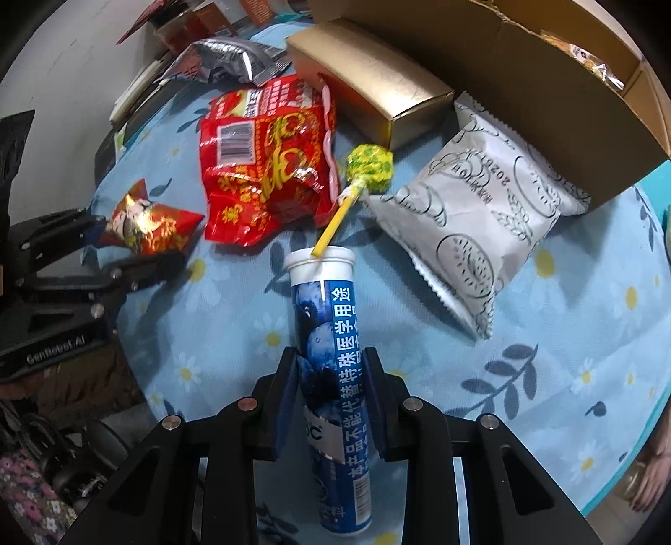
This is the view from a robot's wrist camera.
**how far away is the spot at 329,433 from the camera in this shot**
Close to 9.2 cm.

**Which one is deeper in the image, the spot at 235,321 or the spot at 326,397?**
Looks like the spot at 235,321.

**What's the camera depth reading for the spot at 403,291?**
That's 12.0 cm.

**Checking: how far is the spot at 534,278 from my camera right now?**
Close to 10.4 cm.

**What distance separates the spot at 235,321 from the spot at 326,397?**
Estimated: 7.2 cm.

